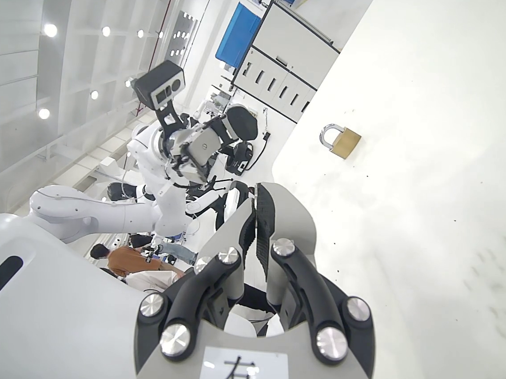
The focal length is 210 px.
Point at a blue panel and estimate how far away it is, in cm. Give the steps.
Location: (237, 40)
Endpoints: (225, 30), (250, 41)
Size in pixels = √((250 − 225)² + (41 − 30)²) = 27 px
Physical size ≈ 21.3 cm
Depth = focal length × physical size ÷ size in pixels = 210 × 21.3 ÷ 27 = 165.7 cm
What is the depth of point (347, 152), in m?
0.346
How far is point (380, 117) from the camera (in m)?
0.310
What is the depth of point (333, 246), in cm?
30.1
